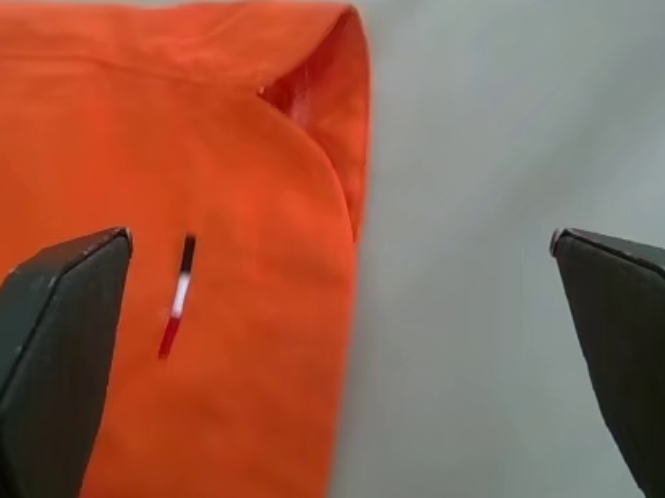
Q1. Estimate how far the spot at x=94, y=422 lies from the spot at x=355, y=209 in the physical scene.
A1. 12.5 cm

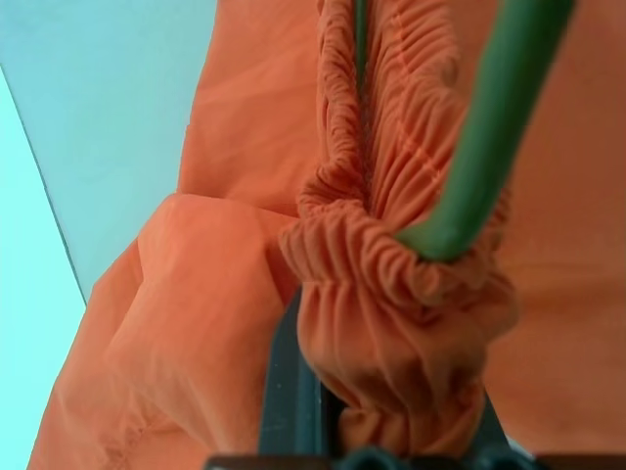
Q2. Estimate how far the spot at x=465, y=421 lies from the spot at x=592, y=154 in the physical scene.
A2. 12.7 cm

